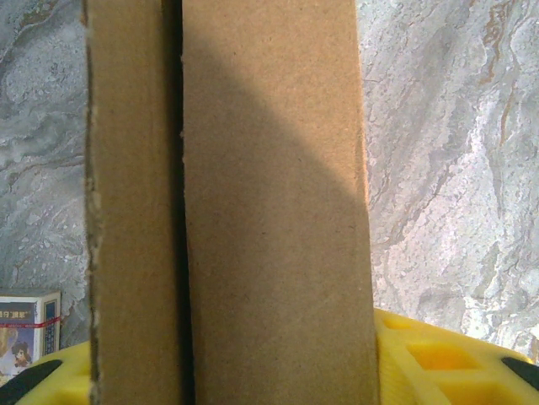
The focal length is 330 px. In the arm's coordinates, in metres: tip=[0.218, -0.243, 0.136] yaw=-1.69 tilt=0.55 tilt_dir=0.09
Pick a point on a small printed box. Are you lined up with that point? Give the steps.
Small printed box: pixel (29, 311)
Where the gripper would land: (278, 327)
Error right in the image: about -0.173 m
Error up in the image: about -0.024 m (as if seen from straight overhead; perspective puts the point's pixel above the landing spot)
Image right, in the arm's axes = (cos(yaw), sin(yaw)) = (cos(-1.69), sin(-1.69)) = (-0.119, -0.993)
Image up, in the arm's axes = (-sin(yaw), cos(yaw)) = (0.993, -0.119)
Move = error right * image right + error up * image up = -0.173 * (-0.119, -0.993) + (-0.024) * (0.993, -0.119) = (-0.003, 0.175) m
New position = tip + move = (0.218, -0.243) + (-0.003, 0.175) = (0.215, -0.068) m
Length of the move = sqrt((-0.003)^2 + 0.175^2) = 0.175 m
Lined up (within 0.02 m)? 0.175 >= 0.02, so no
